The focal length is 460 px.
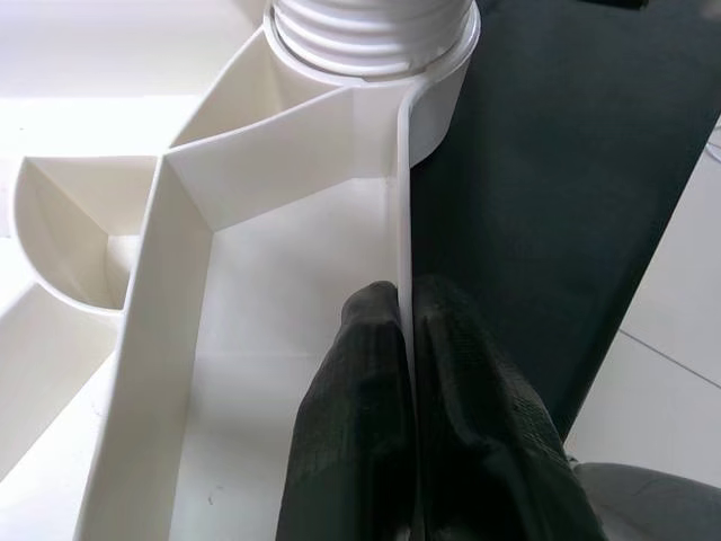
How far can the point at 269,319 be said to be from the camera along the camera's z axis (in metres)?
0.15

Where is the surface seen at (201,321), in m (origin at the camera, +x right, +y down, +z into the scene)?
(-0.053, 0.016, 0.148)

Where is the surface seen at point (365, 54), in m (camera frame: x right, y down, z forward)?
(0.000, -0.060, 0.126)

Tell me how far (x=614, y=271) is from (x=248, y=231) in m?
0.12

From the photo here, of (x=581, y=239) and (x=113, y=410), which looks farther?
(x=581, y=239)

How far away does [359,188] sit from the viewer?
156 mm

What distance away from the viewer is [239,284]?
0.512 feet

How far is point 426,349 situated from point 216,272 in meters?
0.10

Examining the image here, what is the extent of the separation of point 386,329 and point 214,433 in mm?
79

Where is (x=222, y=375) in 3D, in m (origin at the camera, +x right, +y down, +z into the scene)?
(-0.043, 0.032, 0.138)

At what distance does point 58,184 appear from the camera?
143 mm

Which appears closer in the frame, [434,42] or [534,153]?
[434,42]

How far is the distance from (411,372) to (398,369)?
1.1cm

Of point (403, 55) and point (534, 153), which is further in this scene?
point (534, 153)

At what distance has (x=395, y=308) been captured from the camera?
79 mm

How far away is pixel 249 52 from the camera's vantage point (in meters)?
0.16

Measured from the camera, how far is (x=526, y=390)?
0.07 meters

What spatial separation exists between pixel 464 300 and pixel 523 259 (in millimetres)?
77

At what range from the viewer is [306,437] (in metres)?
0.06

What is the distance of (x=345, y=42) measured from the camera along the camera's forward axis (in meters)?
0.12
